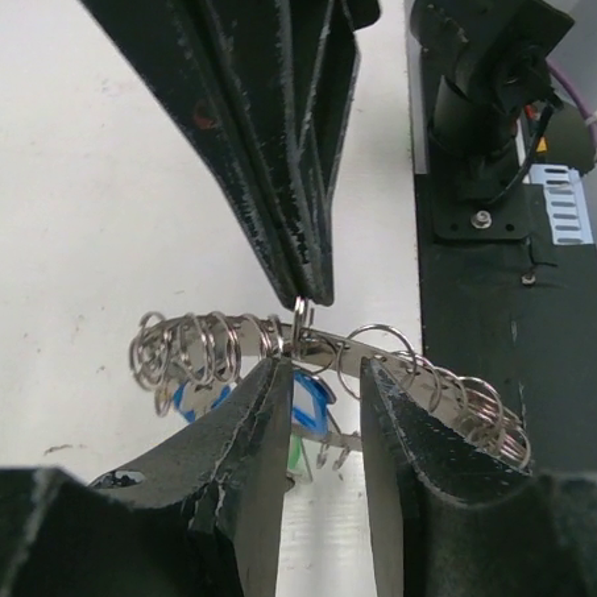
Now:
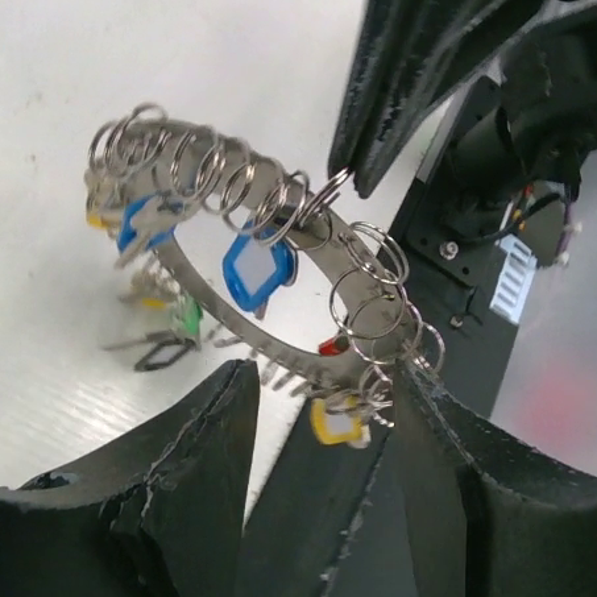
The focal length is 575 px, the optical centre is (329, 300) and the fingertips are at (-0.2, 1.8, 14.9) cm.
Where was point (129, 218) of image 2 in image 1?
[178, 405]
